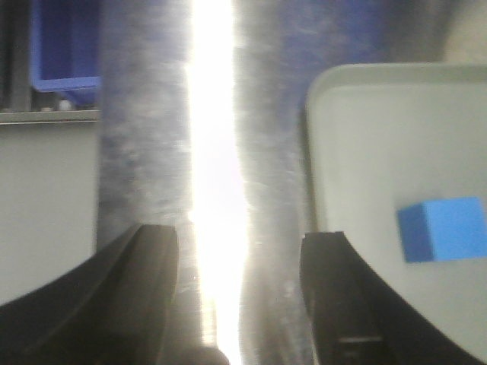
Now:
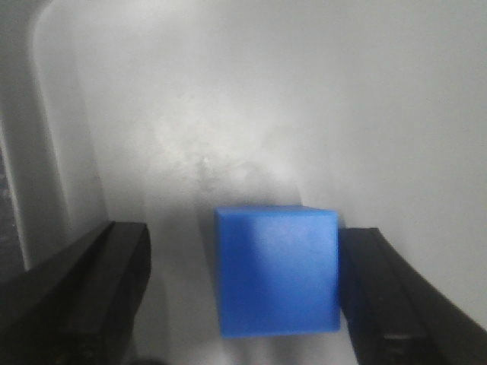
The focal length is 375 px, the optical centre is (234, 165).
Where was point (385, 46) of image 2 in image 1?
out of view
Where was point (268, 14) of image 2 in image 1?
[432, 114]
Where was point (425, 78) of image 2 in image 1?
out of view
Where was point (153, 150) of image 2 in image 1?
[366, 175]
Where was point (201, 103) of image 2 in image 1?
[394, 155]
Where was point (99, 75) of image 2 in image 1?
[342, 133]
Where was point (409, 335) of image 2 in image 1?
on the gripper
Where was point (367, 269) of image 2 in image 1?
on the gripper
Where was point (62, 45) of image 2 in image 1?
[326, 116]
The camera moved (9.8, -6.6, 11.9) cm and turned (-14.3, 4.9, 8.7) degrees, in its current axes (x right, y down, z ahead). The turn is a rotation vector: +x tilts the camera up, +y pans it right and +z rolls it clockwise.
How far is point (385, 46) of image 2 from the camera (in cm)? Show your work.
Same point in image 1: out of view, so can't triangulate
Estimated depth: about 16.1 cm
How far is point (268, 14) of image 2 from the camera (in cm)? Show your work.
Same point in image 1: (432, 114)
Lens distortion: small
Corrected for the turn = (432, 114) rotated by (14.3, -4.9, -8.7) degrees = (389, -11)
Disparity in x = 389 - 268 = 121 px
Pixels from centre = 389 - 234 = 155 px
Depth = (focal length * move right - pixels from centre * move ahead) / disparity = (375 * 9.8 - 155 * 11.9) / 121 = (3675 - 1844.5) / 121 = 1830.5 / 121 = 15.1 cm
